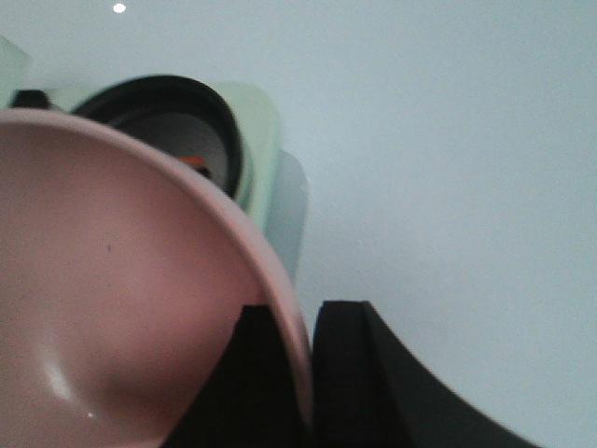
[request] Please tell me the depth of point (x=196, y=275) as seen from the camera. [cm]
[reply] 14.0 centimetres
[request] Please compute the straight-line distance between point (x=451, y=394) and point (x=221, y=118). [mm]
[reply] 287 millimetres
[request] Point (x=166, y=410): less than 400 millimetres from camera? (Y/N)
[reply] Y
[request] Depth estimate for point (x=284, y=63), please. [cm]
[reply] 43.7 centimetres
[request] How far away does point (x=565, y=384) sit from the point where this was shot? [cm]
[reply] 28.0 centimetres
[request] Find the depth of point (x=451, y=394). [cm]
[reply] 7.5 centimetres
